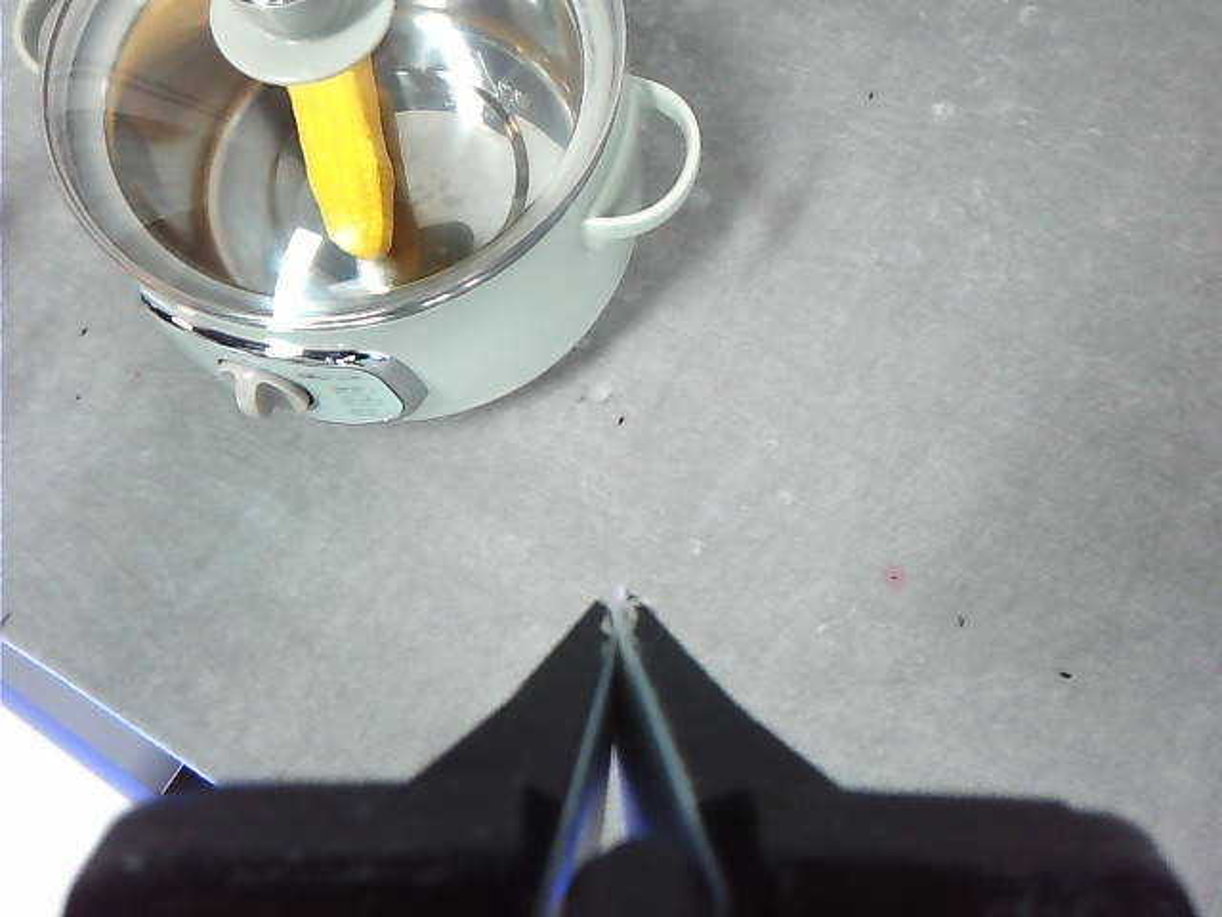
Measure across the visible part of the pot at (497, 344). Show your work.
Real span: about 22.8 cm
Opposite edges: (75, 213), (676, 213)
Span in the image = 676 - 75 = 601 px
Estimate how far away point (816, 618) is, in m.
0.427
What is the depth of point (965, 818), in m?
0.057
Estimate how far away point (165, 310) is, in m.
0.335
